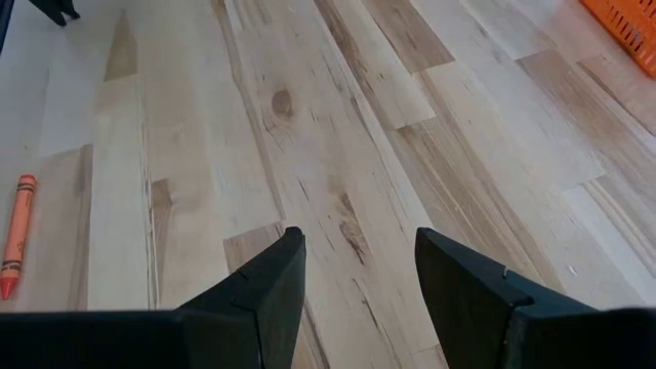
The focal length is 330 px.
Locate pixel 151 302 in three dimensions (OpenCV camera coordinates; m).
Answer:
(-0.113, 0.073, 0.201)

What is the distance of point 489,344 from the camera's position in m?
0.07

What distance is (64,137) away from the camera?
27.1 cm

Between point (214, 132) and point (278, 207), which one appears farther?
point (214, 132)

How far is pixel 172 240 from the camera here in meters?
0.22

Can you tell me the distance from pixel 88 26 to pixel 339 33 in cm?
26.6

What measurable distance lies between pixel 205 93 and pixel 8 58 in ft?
0.72

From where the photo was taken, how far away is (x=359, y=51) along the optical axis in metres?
0.30

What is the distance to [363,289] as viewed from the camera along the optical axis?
19.7 cm

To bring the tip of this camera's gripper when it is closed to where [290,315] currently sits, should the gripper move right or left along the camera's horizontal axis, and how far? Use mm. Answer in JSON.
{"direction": "left", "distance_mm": 21}

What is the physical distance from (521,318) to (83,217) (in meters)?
0.28

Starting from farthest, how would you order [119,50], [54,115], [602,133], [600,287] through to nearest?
1. [119,50]
2. [54,115]
3. [602,133]
4. [600,287]

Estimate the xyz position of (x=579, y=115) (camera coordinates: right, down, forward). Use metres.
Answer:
(0.184, -0.052, 0.249)

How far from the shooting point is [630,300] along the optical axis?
0.606ft

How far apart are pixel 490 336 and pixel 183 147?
0.25 m

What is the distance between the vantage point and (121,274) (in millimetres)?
211

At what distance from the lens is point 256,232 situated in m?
0.22

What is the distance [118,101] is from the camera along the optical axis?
28.8 cm

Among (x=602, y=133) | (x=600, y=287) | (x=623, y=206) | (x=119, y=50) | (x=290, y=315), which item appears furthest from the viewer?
(x=119, y=50)

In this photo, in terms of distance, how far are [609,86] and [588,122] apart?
0.148 ft

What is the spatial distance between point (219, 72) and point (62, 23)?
0.19m

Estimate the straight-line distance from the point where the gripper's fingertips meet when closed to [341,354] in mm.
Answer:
104

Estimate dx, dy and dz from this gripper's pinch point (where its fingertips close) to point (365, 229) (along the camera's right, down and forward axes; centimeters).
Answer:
(0.9, 1.1, 10.7)

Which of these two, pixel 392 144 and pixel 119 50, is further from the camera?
pixel 119 50

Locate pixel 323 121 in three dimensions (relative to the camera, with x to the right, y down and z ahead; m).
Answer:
(-0.009, -0.049, 0.262)

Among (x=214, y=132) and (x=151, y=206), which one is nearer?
(x=151, y=206)

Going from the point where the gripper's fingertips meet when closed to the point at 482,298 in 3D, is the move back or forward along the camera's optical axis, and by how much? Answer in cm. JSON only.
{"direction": "back", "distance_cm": 4.1}
